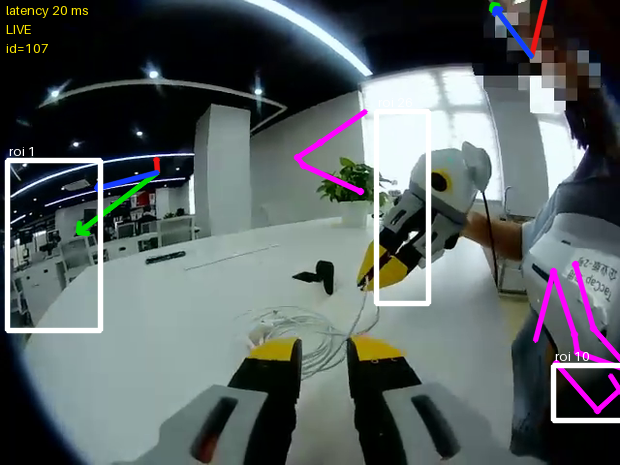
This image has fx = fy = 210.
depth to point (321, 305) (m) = 0.24
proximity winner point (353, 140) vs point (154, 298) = point (154, 298)
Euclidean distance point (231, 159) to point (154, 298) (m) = 2.72
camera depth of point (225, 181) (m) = 2.41
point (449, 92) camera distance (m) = 1.47
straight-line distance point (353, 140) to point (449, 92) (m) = 1.41
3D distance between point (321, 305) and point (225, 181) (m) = 2.66
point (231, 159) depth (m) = 2.46
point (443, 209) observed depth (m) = 0.20
